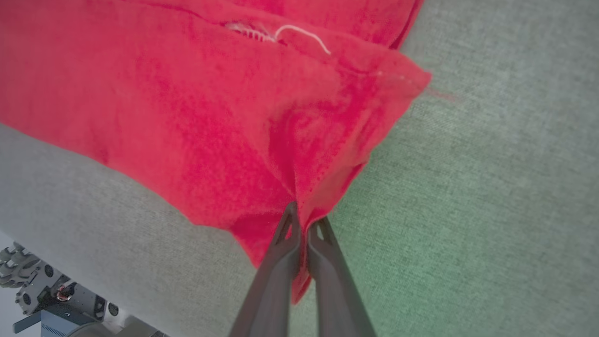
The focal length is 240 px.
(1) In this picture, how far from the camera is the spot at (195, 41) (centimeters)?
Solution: 10
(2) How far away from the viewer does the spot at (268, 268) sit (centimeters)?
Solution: 7
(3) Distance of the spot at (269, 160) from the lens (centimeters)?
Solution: 10
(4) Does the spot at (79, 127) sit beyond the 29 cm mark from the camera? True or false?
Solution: False.
